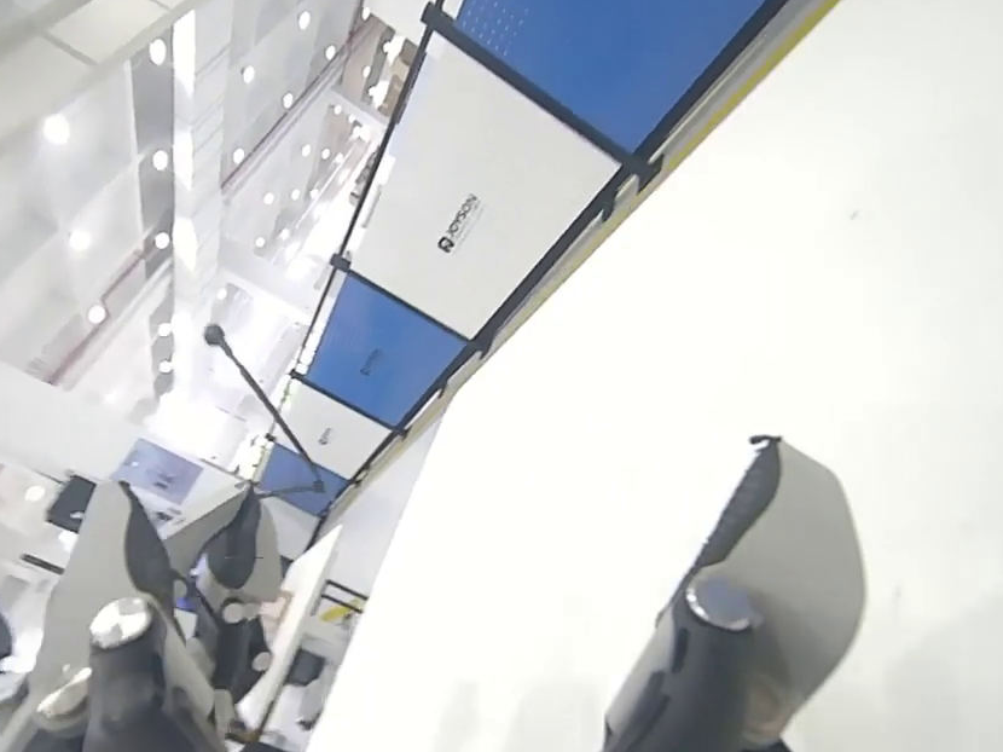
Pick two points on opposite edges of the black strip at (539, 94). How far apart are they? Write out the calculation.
Physical span ≈ 106.1 cm
Edges: (424, 12), (644, 168)
Span in pixels = √((644 - 424)² + (168 - 12)²) = 270 px
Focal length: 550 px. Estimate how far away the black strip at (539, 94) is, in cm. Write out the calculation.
Distance from the camera = focal length · physical span / span in pixels = 550 · 106.1 / 270 = 216.1 cm
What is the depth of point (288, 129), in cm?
759.0
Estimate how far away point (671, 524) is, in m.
0.252
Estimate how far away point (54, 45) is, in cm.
518.1
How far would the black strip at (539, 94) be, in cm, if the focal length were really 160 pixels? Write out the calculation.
Distance from the camera = focal length · physical span / span in pixels = 160 · 106.1 / 270 = 62.9 cm
